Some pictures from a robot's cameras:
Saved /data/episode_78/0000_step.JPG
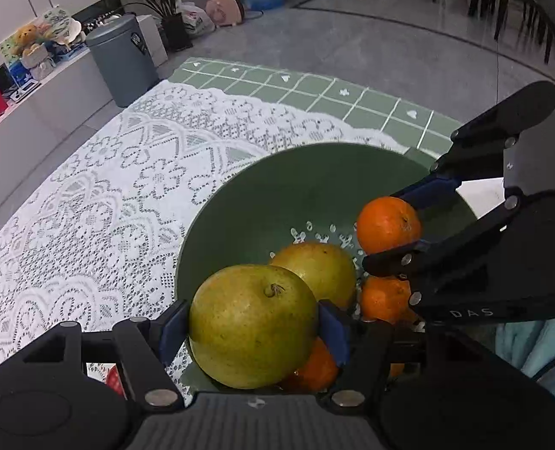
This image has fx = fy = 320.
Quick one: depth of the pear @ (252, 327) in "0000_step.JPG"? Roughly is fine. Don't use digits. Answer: twelve centimetres
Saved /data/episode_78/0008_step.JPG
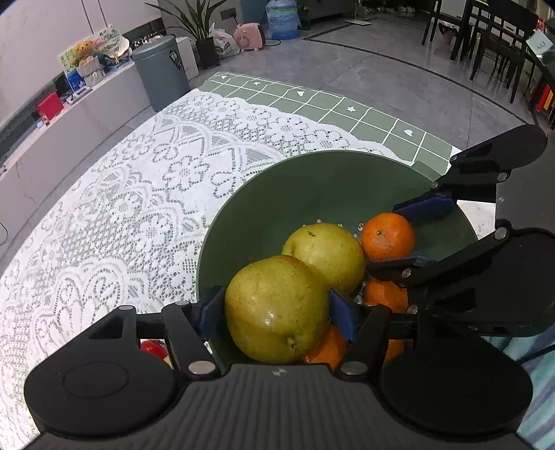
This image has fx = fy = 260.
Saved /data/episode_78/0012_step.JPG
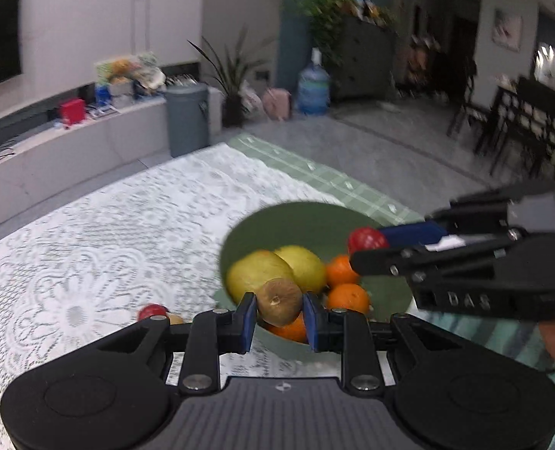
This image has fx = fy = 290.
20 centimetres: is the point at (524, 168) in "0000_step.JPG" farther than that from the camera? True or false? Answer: false
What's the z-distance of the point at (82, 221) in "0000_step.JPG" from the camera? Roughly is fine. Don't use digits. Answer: thirty-three centimetres
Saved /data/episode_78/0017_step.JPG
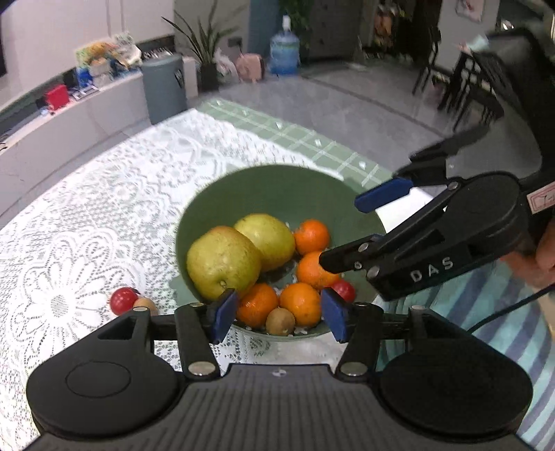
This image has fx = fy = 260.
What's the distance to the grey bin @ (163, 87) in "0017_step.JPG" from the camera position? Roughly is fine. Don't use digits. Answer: one hundred sixteen centimetres
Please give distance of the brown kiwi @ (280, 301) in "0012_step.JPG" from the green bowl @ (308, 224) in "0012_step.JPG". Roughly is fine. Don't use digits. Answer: twenty-two centimetres
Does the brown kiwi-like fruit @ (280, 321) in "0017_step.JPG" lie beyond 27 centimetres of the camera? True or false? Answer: false
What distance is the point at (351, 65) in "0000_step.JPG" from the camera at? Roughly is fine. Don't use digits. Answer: one hundred twenty-six centimetres
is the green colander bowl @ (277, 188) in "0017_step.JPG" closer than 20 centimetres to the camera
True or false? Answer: false
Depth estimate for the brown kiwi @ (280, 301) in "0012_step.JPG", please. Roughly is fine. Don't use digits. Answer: fourteen centimetres
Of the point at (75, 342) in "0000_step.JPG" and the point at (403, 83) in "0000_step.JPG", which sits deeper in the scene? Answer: the point at (403, 83) in "0000_step.JPG"
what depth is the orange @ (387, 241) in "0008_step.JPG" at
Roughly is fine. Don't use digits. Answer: eighteen centimetres
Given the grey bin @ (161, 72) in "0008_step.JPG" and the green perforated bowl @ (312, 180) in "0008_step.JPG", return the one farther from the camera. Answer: the grey bin
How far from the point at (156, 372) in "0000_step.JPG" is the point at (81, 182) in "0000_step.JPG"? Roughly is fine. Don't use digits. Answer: forty centimetres
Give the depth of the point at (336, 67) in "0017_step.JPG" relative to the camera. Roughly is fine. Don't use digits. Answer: two hundred forty-nine centimetres
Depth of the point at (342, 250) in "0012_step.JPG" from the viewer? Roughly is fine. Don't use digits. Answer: thirty-six centimetres
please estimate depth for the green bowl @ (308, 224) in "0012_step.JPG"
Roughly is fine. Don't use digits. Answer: thirty-five centimetres
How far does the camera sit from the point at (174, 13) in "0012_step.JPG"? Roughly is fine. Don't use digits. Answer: one hundred thirty-eight centimetres
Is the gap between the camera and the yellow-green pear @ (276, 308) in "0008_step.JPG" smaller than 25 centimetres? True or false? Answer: true
